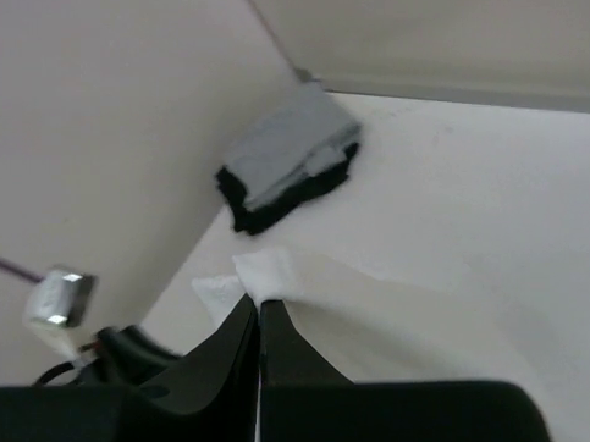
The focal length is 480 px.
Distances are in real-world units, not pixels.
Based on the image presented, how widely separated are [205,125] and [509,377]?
609 millimetres

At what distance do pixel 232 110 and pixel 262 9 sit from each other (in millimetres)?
175

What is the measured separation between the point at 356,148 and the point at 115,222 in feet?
1.276

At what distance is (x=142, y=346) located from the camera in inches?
14.90

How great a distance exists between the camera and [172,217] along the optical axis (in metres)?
0.820

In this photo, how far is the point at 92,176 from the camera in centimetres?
70.5

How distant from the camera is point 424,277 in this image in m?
0.518

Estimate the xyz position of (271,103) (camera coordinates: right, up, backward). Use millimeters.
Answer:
(-44, 222, -917)

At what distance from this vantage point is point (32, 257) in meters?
0.669

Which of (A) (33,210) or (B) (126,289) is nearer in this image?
(A) (33,210)

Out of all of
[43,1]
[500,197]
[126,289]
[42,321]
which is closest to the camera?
[42,321]

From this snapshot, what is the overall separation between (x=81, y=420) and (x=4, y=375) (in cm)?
80.0

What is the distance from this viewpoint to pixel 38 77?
623 mm

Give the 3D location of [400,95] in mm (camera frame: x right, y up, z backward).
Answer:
(150, 179, -700)

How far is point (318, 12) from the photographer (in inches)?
27.22

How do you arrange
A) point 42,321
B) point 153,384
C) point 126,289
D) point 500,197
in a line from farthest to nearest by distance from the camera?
point 126,289 > point 500,197 > point 42,321 > point 153,384

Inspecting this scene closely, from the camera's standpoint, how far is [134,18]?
0.696m

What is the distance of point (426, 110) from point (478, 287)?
27.1cm

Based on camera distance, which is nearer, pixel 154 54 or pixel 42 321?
pixel 42 321

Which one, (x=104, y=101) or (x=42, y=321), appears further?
(x=104, y=101)

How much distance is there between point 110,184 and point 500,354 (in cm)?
58.0

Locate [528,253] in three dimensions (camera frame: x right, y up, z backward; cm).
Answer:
(22.8, -3.2, -47.5)

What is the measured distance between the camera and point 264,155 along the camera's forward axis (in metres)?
0.701
